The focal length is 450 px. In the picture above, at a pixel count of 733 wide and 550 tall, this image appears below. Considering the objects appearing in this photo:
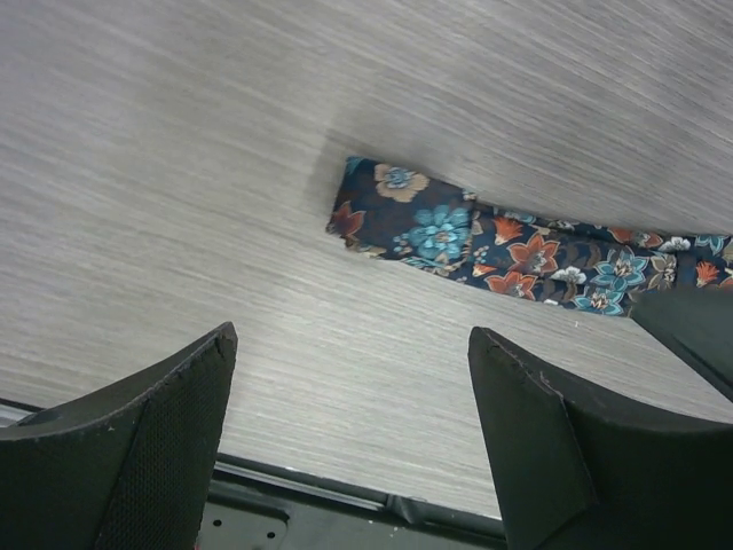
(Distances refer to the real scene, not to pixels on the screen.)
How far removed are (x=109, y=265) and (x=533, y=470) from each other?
261 millimetres

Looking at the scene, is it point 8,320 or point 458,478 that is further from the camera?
point 458,478

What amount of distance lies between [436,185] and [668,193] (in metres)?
0.191

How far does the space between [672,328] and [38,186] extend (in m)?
0.315

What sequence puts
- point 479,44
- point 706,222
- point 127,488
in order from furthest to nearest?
1. point 706,222
2. point 479,44
3. point 127,488

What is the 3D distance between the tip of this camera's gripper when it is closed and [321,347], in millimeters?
159

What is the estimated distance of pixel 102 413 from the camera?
76 millimetres

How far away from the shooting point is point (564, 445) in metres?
0.082

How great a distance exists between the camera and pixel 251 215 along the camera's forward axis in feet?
0.893

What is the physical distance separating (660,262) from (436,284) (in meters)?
0.155

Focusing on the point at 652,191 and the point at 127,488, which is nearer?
the point at 127,488

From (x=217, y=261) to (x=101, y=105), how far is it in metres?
0.105

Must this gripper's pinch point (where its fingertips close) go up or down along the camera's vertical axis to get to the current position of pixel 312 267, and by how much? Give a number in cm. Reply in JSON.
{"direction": "up", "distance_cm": 2.5}

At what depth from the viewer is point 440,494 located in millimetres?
352

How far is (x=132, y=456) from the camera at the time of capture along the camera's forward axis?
0.077 meters

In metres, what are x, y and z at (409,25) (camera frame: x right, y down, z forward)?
(0.024, -0.144, 0.255)

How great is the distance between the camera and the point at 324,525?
34.3 cm

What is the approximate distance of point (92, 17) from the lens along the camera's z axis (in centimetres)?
23.2

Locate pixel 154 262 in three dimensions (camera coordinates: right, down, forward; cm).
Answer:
(-12.9, -0.9, 27.1)

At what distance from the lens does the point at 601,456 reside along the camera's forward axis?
69 millimetres

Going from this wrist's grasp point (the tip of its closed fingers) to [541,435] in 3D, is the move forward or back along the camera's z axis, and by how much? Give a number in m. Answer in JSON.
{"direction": "back", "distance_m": 0.058}

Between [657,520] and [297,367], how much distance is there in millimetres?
260

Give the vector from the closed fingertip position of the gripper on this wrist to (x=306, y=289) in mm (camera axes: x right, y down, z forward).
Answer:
(-36, -11, 141)

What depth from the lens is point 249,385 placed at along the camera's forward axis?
0.303 meters

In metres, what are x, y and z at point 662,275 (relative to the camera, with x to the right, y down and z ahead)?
(0.204, -0.001, 0.309)

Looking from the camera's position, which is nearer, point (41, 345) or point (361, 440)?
point (41, 345)

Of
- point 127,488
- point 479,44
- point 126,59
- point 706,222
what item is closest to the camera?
point 127,488
